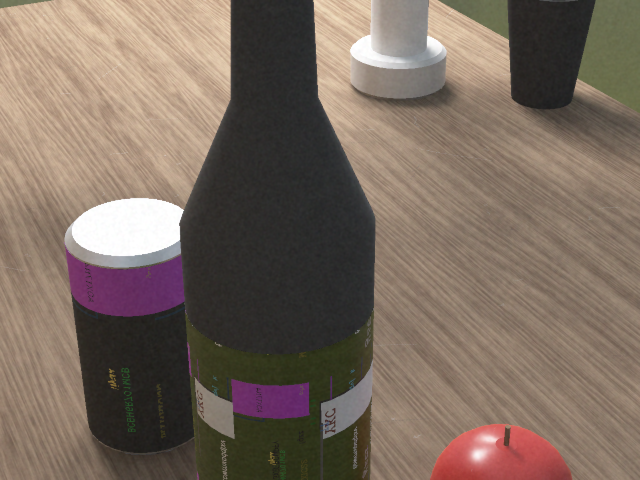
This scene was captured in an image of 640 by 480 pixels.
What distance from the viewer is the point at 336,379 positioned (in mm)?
457

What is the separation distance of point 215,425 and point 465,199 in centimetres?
43.4

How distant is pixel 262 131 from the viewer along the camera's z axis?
41.8 centimetres

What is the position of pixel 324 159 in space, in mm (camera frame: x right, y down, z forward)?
(2, -29, 427)

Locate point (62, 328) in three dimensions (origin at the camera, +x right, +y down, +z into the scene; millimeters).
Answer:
(-158, 54, 723)

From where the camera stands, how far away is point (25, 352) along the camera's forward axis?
70.1cm

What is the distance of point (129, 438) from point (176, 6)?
0.721 m

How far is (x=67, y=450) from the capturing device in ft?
2.048

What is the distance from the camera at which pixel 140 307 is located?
1.870ft

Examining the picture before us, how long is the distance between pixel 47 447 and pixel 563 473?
0.890 ft

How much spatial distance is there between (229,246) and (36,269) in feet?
1.277

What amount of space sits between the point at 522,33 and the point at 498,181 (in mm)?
156

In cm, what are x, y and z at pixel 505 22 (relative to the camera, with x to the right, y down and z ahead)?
(57.5, -67.4, 366.1)

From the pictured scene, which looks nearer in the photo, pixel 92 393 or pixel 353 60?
pixel 92 393

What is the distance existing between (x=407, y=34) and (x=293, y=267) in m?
0.617

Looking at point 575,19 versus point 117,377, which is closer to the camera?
point 117,377

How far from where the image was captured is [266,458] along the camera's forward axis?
46.8 cm

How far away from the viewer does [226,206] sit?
0.426 meters

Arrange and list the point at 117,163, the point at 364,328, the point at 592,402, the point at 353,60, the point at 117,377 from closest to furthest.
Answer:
the point at 364,328 → the point at 117,377 → the point at 592,402 → the point at 117,163 → the point at 353,60

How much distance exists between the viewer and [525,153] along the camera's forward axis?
93.2 cm

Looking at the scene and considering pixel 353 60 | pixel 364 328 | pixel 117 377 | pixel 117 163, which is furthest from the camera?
pixel 353 60

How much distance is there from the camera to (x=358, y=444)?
0.486 metres
